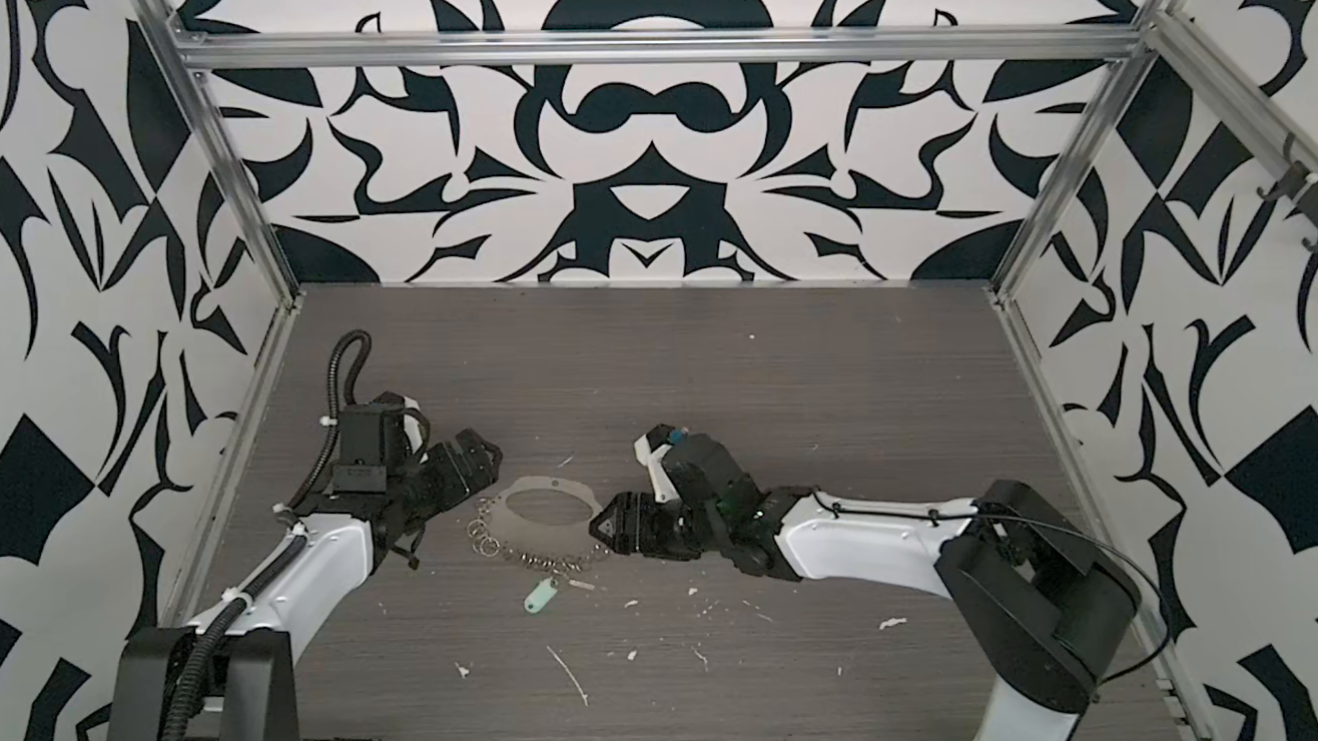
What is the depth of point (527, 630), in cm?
88.6
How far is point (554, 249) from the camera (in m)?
1.22
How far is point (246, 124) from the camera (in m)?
1.05
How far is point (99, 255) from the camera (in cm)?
83.4
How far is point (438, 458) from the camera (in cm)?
81.5
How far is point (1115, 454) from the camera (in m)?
1.02
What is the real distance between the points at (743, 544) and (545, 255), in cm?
67.7
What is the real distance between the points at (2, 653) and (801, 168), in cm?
108.7
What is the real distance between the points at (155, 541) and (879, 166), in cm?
109.6
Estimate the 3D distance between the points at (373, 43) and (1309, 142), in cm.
101.1
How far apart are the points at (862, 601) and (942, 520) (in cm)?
40.3
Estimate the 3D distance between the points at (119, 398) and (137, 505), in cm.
13.2
